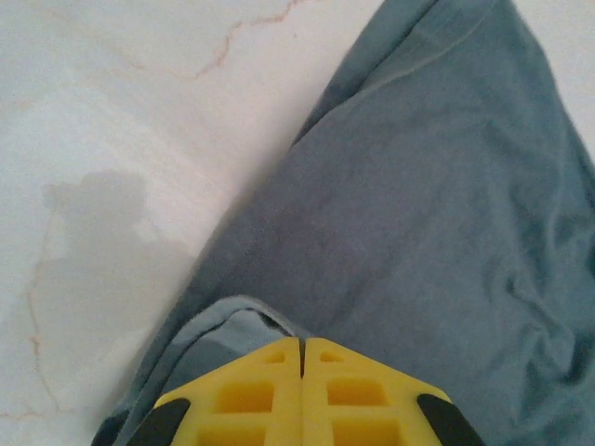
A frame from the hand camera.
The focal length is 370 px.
What's the range from the camera to the spot at pixel (239, 341)?
Answer: Approx. 0.157 m
Where along the depth axis is the spot at pixel (33, 122), counting from the camera?
Answer: Approx. 0.131 m
Distance from camera to the spot at pixel (384, 234): does it exceed 0.1 m? Return a boolean.
Answer: True
Please give distance of the spot at pixel (493, 297) from the spot at pixel (239, 341).
Answer: Approx. 0.191 m
What is the depth value of the spot at pixel (118, 110)?
Answer: Approx. 0.144 m
Depth check: which is nearer the camera, the spot at pixel (493, 297) or the spot at pixel (69, 45)?
Answer: The spot at pixel (69, 45)
What depth does the camera see the spot at pixel (216, 329) at?
Answer: Approx. 0.156 m
